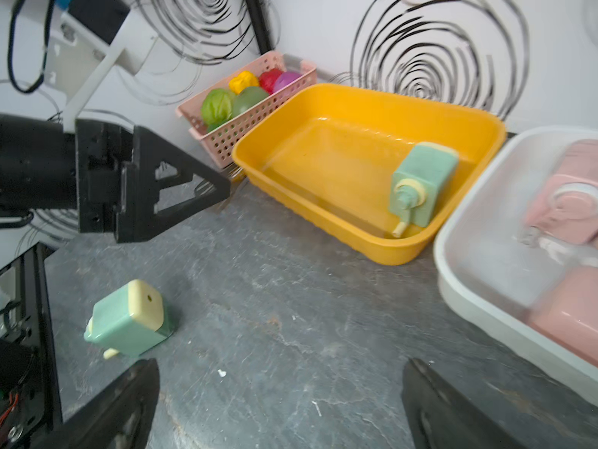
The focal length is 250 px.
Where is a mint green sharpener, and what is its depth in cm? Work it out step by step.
Position in the image: (128, 324)
Endpoints: (109, 294), (143, 351)
Size in the image = sqrt((143 - 109)^2 + (351 - 294)^2) = 66 px
True size ≈ 8.6 cm
Depth = focal length * true size / size in the image = 250 * 8.6 / 66 = 32.6 cm
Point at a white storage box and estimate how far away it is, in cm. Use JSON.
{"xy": [495, 273], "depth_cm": 28.1}
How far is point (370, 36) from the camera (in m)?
0.510
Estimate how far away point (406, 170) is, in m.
0.302
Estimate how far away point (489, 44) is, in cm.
38.4
